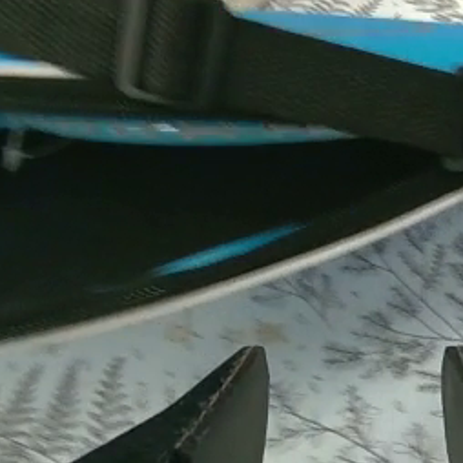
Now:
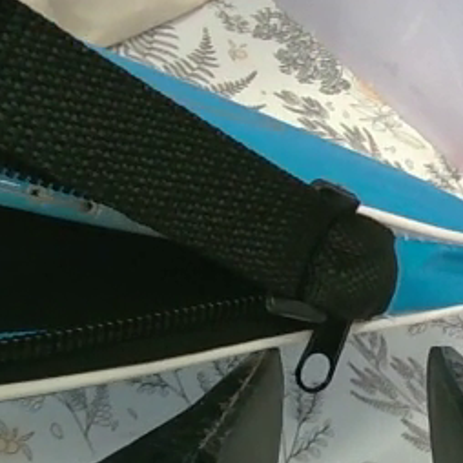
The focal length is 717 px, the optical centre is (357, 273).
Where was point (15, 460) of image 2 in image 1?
[276, 345]
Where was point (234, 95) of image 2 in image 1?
[371, 15]
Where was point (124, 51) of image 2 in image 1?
[271, 10]
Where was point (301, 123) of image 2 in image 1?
[435, 19]
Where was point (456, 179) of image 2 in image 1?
out of view
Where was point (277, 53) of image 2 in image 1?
out of view
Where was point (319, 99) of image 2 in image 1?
out of view
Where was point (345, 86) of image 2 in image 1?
out of view
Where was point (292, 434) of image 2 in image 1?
out of view
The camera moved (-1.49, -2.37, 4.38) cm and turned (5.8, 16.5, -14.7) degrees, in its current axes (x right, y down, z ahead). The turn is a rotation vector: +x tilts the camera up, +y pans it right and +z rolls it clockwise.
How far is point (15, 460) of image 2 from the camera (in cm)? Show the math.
In image 1: (276, 345)
Lens distortion: small
Corrected for the turn = (276, 345) rotated by (-5.8, -16.5, 14.7) degrees = (25, 375)
Parallax in y = 375 − 460 = -85 px
Pixels from centre = 375 − 273 = 102 px
Depth = (focal length × move down − pixels from centre × move ahead) / parallax = (717 × (-2.37) − 102 × 4.38) / (-85) = (-1699.29 − 446.76) / (-85) = -2146.05 / (-85) = 25.2 cm
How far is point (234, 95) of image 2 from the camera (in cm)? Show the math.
In image 1: (371, 15)
Lens distortion: small
Corrected for the turn = (371, 15) rotated by (-5.8, -16.5, 14.7) degrees = (222, 74)
Parallax in y = 74 − 95 = -21 px
Pixels from centre = 74 − 273 = -199 px
Depth = (focal length × move down − pixels from centre × move ahead) / parallax = (717 × (-2.37) − (-199) × 4.38) / (-21) = (-1699.29 − (-871.62)) / (-21) = -827.67 / (-21) = 39.4 cm
